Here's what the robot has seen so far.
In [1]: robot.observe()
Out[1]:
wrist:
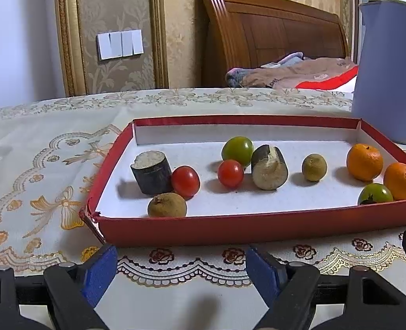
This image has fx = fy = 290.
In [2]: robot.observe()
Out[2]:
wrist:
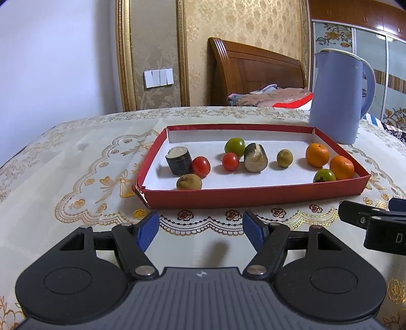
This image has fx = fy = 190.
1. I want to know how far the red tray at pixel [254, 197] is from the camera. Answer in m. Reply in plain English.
Roughly 0.201 m.
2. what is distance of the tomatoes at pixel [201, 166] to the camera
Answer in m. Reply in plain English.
The camera is 0.259 m from the tomatoes at pixel [201, 166].
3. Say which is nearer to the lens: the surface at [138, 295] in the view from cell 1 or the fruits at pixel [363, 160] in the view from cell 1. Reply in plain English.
It's the surface at [138, 295] in the view from cell 1.
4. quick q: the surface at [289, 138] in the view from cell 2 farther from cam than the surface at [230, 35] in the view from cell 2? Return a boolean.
false
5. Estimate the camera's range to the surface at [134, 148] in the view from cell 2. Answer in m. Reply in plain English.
About 0.366 m.
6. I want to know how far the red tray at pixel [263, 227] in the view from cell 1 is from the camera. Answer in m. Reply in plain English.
I'd estimate 0.203 m.
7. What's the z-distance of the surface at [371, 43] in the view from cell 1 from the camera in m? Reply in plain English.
0.398 m from the camera.
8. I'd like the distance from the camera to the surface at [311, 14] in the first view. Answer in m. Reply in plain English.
It's about 1.833 m away.
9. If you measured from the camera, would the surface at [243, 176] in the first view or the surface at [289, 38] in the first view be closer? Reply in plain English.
Closer: the surface at [243, 176] in the first view
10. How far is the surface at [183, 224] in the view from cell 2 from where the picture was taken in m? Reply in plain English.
The surface at [183, 224] in the view from cell 2 sits about 0.196 m away.
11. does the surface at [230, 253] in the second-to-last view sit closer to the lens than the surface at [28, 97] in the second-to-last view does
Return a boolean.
true
